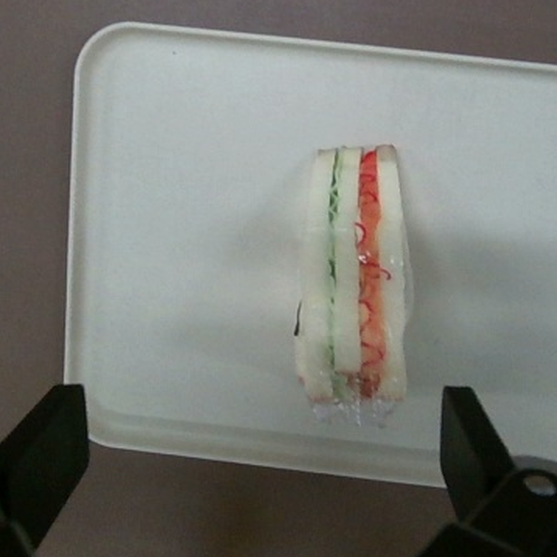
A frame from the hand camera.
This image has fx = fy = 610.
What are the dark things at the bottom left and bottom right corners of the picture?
They are the black fingers of a gripper.
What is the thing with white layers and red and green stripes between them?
A wrapped sandwich
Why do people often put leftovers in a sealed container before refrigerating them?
To keep them fresh longer
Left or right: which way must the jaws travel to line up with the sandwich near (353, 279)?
Right
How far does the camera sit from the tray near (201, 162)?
0.365 m
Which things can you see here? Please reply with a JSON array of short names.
["sandwich", "tray", "gripper fingers", "brown surface"]
